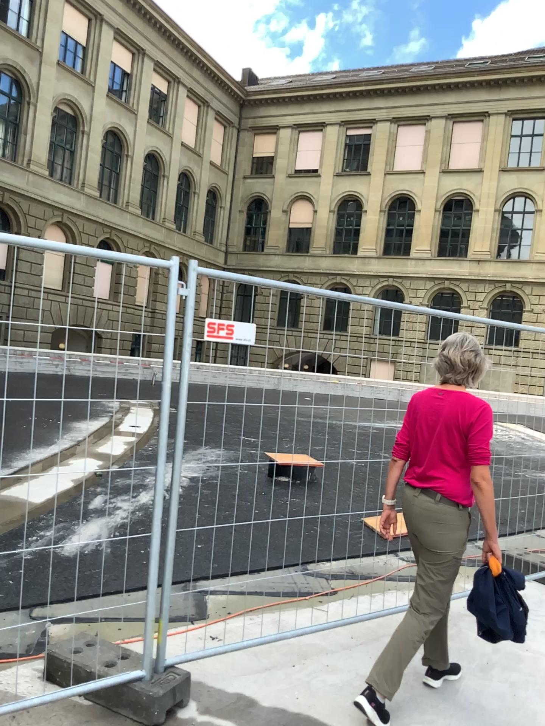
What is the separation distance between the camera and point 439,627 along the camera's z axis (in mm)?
2840

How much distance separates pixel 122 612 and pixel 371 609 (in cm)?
153

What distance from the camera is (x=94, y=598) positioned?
139 inches

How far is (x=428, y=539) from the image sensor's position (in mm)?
2734

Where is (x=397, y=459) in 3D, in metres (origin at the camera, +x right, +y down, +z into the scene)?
(0.62, 0.50, 3.04)

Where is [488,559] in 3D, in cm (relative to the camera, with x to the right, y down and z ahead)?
(96, 89, 269)

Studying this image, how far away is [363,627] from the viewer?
3.52 meters

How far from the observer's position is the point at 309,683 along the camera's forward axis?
2.93 m

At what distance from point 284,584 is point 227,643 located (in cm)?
105

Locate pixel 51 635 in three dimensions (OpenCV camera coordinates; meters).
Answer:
(-1.07, 1.32, 2.90)

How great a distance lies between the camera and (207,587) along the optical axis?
3.93m

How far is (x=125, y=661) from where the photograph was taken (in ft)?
9.05

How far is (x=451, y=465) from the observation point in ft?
9.06

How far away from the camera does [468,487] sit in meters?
2.71
